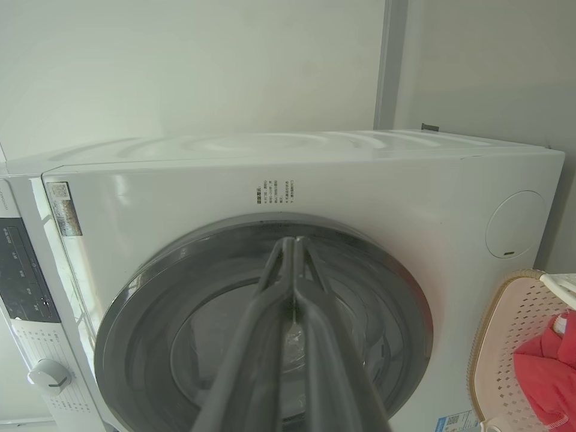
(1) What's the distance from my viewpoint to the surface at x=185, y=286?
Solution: approx. 39.2 cm
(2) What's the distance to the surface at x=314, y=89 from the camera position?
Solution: approx. 94.0 cm
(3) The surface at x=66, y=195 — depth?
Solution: approx. 36.4 cm
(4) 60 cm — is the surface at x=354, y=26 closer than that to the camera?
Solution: no
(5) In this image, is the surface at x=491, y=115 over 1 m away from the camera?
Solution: no
